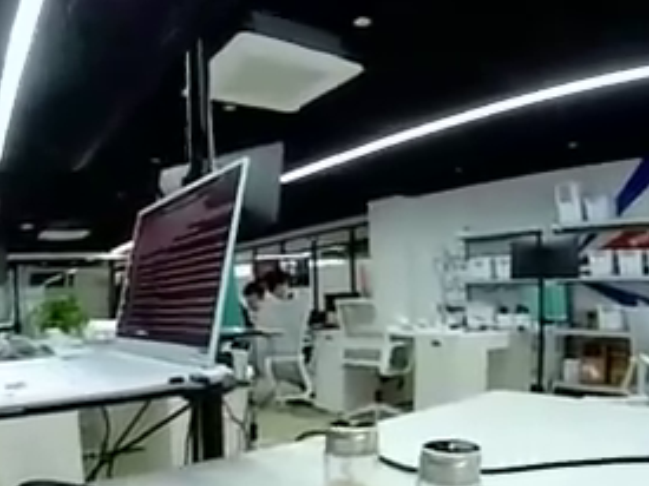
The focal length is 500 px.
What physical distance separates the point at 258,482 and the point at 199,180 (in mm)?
396

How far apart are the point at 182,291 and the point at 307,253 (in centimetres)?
497.1

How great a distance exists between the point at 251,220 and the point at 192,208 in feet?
4.127

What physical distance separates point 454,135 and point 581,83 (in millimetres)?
1965

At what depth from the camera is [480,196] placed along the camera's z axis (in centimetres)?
526.7

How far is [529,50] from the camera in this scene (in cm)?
321.9

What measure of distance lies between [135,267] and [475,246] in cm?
482.3

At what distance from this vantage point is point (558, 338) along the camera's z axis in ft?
15.246

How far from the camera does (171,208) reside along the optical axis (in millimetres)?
712

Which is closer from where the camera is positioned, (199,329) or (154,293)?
(199,329)

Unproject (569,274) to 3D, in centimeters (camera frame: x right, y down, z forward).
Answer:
(186.4, 14.3, 344.9)

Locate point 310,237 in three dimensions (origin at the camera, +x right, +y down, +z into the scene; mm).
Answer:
(-158, -67, 5661)

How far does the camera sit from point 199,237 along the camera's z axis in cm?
60.7

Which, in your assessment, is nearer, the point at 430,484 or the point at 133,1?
the point at 430,484

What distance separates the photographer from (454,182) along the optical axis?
213.99 inches

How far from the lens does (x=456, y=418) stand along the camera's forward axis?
2.616 ft

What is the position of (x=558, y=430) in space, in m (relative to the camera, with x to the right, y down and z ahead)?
(0.381, 0.266, 0.686)

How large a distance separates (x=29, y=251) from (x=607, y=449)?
5041 mm

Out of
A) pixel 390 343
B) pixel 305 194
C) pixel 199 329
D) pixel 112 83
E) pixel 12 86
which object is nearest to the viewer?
pixel 199 329

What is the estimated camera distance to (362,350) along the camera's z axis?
3787 mm

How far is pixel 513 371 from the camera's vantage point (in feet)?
12.094

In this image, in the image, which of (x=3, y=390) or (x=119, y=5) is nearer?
(x=3, y=390)

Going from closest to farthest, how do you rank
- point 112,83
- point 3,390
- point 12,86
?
point 3,390
point 112,83
point 12,86
